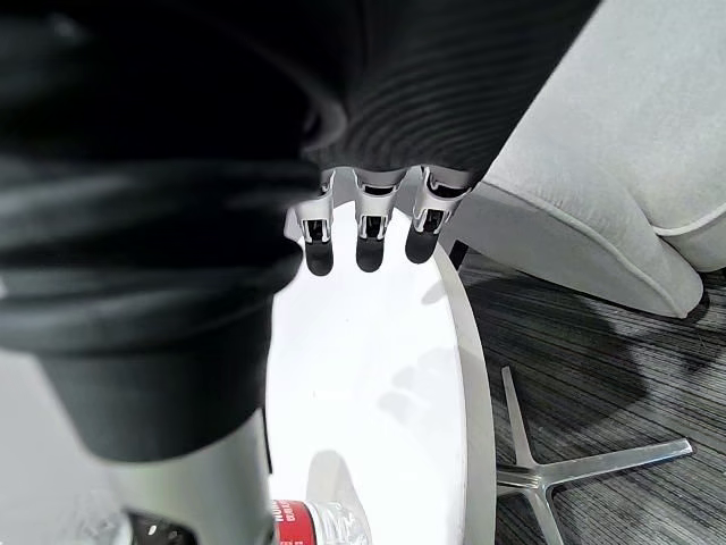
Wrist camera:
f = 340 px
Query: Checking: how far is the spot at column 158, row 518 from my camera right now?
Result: 2.6 inches
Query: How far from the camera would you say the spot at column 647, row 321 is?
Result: 23.6 inches
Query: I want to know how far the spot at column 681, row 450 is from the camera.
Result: 20.2 inches
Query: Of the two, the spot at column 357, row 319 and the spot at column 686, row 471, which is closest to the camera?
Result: the spot at column 357, row 319
